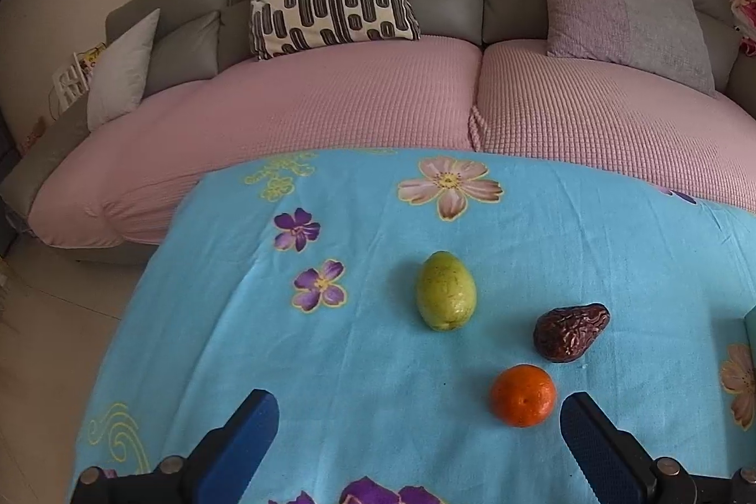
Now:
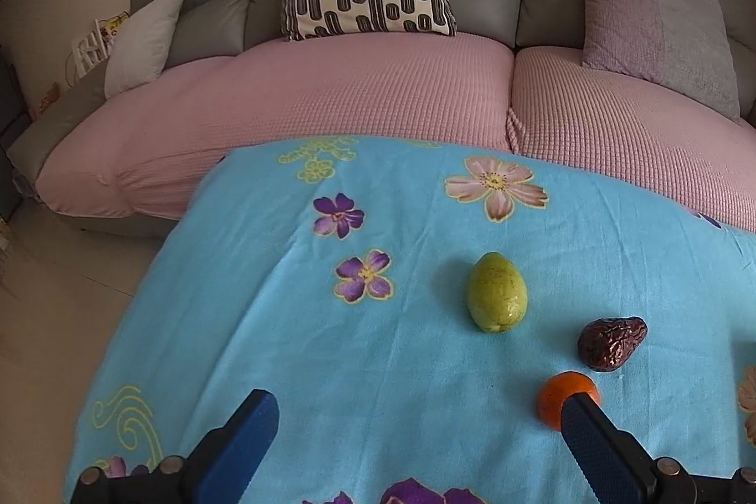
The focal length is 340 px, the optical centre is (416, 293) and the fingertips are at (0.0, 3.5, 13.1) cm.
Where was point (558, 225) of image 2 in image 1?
[512, 217]
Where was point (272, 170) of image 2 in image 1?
[238, 191]
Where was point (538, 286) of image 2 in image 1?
[491, 280]
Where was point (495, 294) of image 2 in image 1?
[439, 293]
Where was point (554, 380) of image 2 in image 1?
[505, 374]
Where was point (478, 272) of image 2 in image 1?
[424, 272]
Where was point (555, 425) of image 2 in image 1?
[512, 421]
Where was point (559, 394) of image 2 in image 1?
[510, 389]
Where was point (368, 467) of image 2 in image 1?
[326, 467]
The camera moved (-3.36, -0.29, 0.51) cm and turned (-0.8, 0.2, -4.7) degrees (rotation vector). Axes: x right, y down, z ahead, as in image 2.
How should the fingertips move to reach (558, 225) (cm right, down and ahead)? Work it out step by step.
Same point in image 1: (512, 217)
Lens distortion: too large to triangulate
Estimated depth ≈ 25.6 cm
Right of the camera ≈ 11.5 cm
Down from the camera ≈ -5.5 cm
Offset = (right, down, depth) - fingertips = (11.5, -5.5, 25.6) - (0.0, 3.5, 13.1) = (11.5, -9.0, 12.5) cm
Between the fingers? no
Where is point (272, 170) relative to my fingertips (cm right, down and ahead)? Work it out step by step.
Same point in image 1: (238, 191)
Lens distortion: too large to triangulate
Estimated depth ≈ 29.8 cm
Right of the camera ≈ -14.2 cm
Down from the camera ≈ -12.1 cm
Offset = (right, down, depth) - fingertips = (-14.2, -12.1, 29.8) - (0.0, 3.5, 13.1) = (-14.2, -15.6, 16.7) cm
Between the fingers? no
